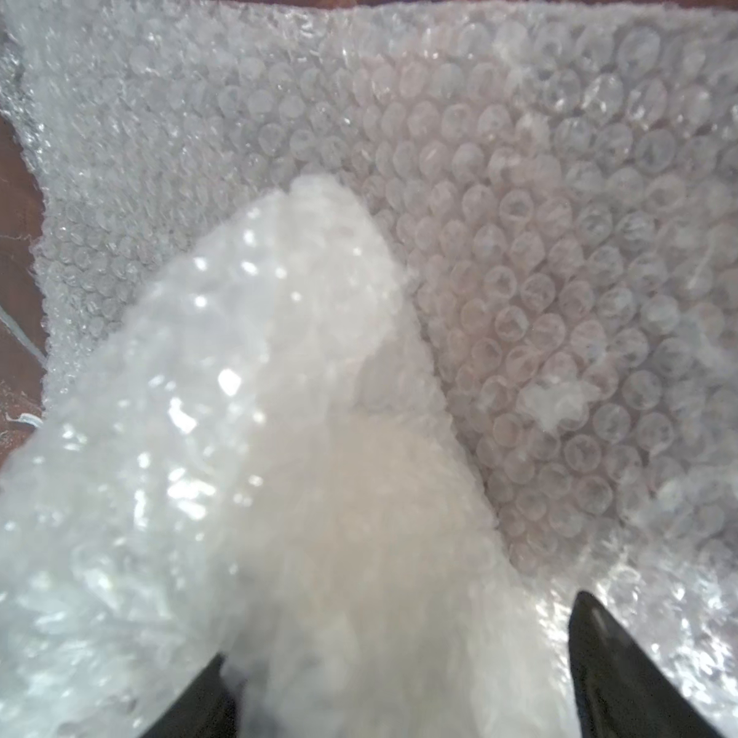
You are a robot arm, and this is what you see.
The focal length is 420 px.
What is the projected distance from the fingertips to the bubble wrap at (702, 216) along the approach direction?
about 5.0 cm

How far must the end effector travel sideways and vertically to aim directly at the bubble wrap at (702, 216)?
6.9 cm right, then 7.4 cm up

